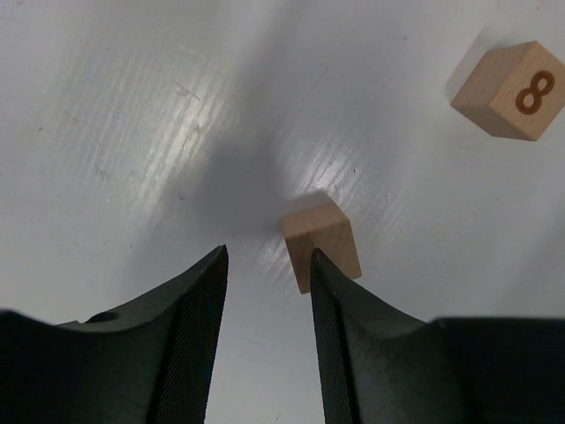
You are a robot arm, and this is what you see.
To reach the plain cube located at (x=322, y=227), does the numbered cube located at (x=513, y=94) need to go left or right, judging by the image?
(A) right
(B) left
B
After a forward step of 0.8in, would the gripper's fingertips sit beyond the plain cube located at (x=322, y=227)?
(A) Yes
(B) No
A
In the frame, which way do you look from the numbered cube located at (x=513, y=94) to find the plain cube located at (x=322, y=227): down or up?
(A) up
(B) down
B
